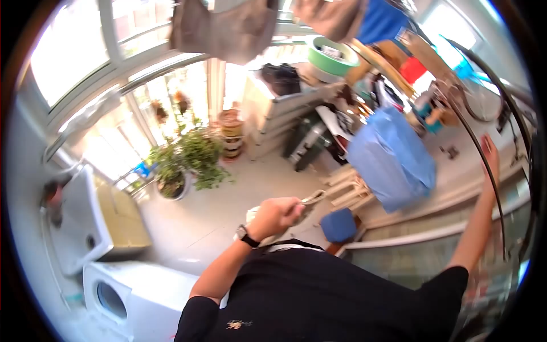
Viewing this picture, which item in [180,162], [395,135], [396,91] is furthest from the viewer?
[396,91]

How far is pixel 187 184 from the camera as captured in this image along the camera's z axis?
128.8 centimetres

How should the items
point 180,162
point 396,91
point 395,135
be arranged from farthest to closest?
point 396,91 → point 180,162 → point 395,135

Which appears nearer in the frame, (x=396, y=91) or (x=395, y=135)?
(x=395, y=135)

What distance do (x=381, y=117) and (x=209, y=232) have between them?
171.8cm

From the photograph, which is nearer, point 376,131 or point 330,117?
point 376,131

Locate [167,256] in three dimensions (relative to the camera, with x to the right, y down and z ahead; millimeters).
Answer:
(-897, 709, 1146)

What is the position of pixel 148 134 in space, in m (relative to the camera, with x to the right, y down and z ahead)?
(-0.874, -0.263, 0.970)

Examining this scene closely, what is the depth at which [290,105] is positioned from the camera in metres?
1.120

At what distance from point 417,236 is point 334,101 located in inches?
58.85

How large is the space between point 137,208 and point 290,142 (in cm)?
152.3

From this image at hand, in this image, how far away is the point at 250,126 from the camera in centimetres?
125.9

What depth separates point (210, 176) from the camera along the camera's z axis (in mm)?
1203

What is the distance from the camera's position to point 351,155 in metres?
1.264

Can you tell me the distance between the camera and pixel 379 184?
1074 mm

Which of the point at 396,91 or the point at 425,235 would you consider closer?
the point at 425,235

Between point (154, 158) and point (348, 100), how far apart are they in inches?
72.28

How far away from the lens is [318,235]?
1600 mm

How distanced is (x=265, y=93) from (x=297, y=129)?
0.602m

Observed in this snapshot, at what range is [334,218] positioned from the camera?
4.582 ft

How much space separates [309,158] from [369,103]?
78.8 cm

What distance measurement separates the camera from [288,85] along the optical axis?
0.945 m

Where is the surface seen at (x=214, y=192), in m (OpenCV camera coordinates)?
(-0.543, 0.187, 1.511)
